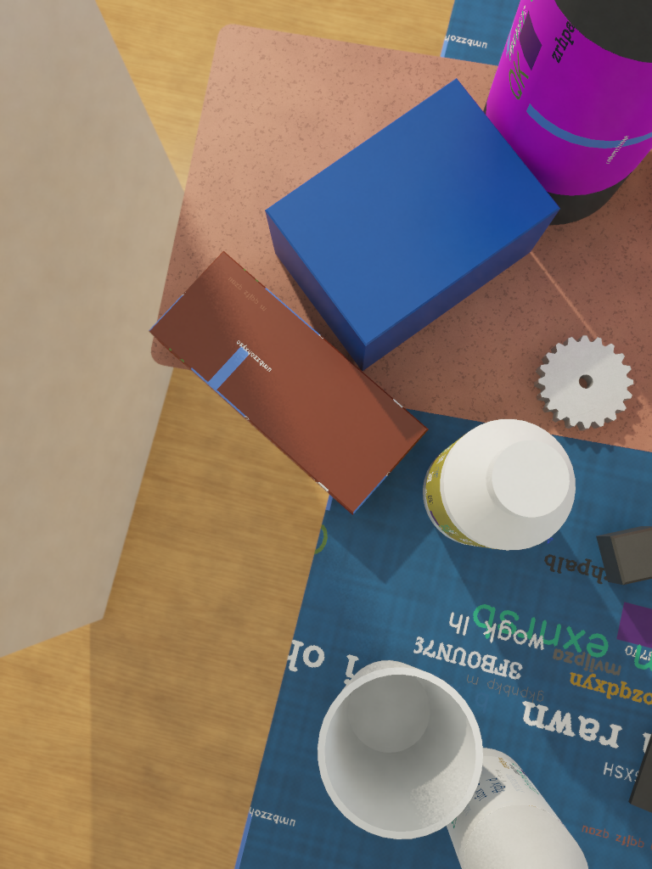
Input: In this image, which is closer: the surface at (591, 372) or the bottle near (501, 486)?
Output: the bottle near (501, 486)
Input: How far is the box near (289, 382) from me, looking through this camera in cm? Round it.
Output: approximately 41 cm
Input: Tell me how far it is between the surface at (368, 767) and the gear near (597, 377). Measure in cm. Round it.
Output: approximately 24 cm
